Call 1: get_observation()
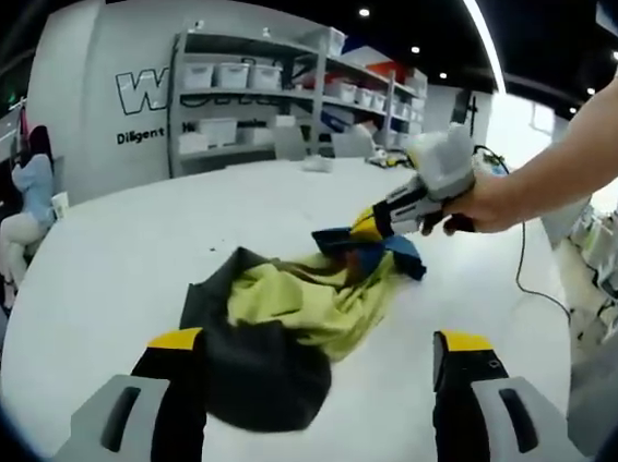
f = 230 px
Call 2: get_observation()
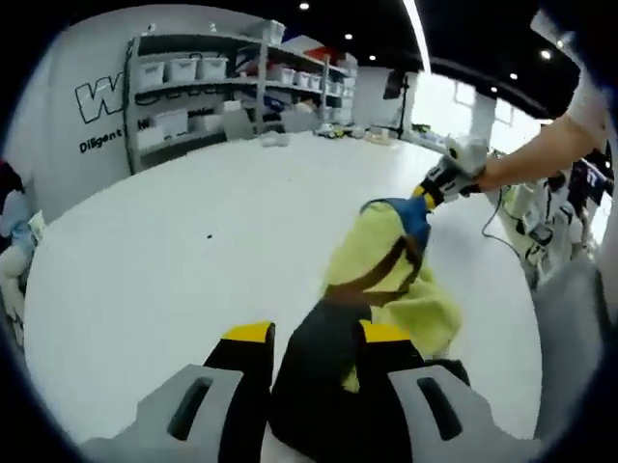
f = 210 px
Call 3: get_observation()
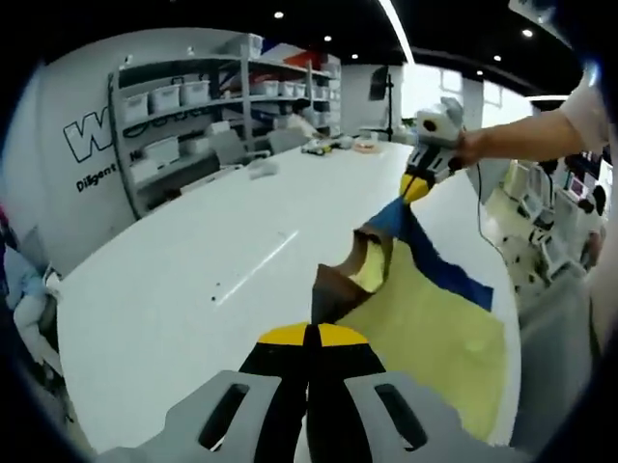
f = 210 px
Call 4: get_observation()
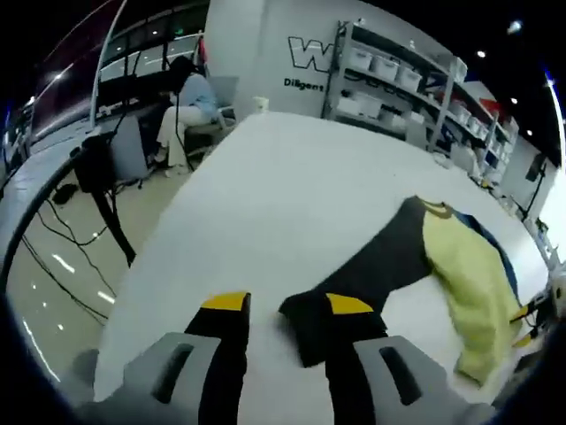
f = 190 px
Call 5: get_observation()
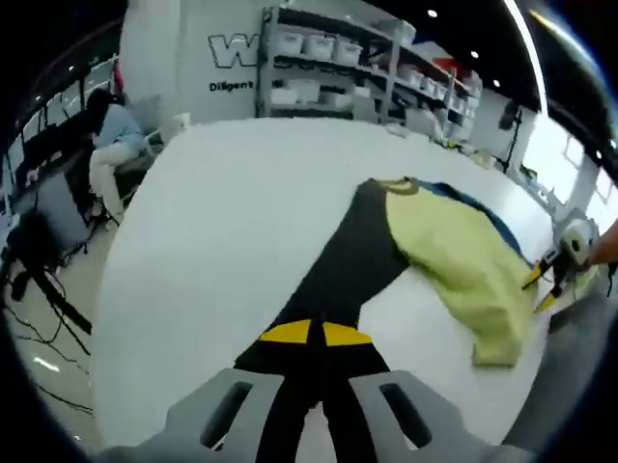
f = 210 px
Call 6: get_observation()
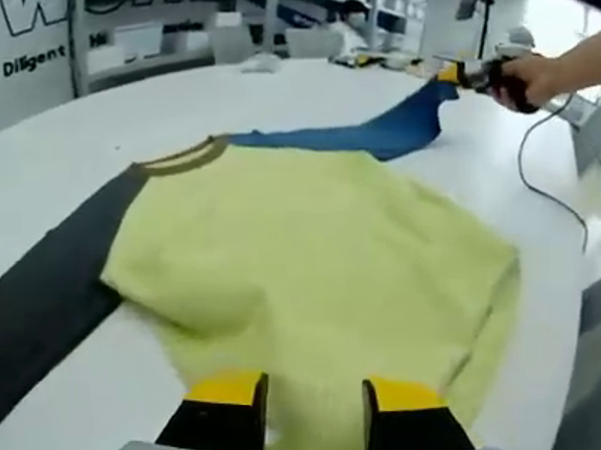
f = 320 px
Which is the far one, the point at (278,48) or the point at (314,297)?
the point at (278,48)
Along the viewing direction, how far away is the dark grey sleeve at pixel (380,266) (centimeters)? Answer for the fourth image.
about 21 cm
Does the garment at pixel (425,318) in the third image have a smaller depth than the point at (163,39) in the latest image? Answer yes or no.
yes
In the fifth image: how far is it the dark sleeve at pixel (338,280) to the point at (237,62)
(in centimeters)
about 264 cm
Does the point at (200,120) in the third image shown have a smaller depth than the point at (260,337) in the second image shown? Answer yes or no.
no
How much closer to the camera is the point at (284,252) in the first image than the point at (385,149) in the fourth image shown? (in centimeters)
29 cm
